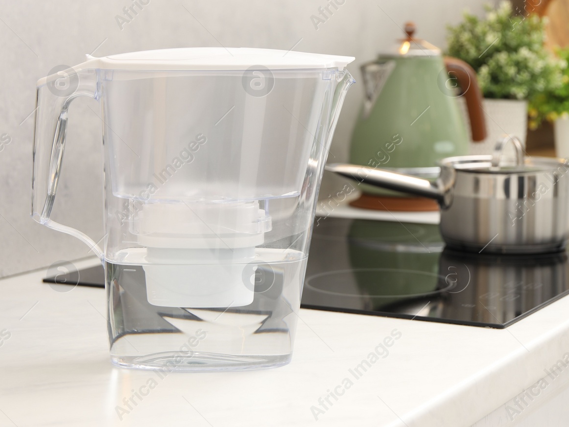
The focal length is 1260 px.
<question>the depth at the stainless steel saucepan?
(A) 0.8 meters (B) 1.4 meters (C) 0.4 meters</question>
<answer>B</answer>
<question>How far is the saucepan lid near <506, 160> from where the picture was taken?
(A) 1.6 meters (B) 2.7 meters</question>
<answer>A</answer>
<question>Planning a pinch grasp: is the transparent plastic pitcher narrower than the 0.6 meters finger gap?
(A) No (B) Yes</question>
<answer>B</answer>
